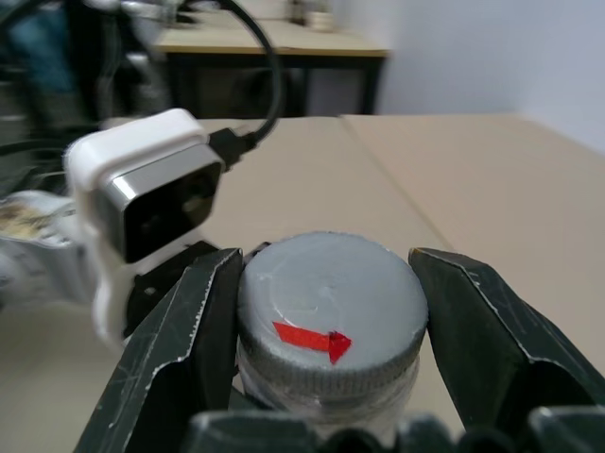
From the image, the width of the lid is estimated at 43 mm.
The distance between the camera and the lid comes out to 83 mm.
